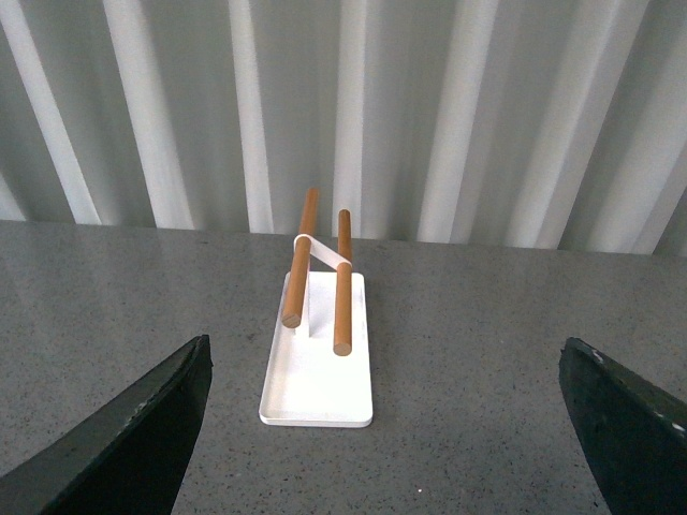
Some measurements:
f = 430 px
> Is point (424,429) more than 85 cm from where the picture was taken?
No
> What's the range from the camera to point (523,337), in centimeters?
Roughly 52.6 cm
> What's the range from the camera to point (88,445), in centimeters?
Roughly 6.4 cm
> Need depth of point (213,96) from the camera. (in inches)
Roughly 25.0 in
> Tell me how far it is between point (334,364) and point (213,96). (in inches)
Roughly 17.2 in
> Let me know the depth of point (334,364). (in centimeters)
Roughly 47.1 cm
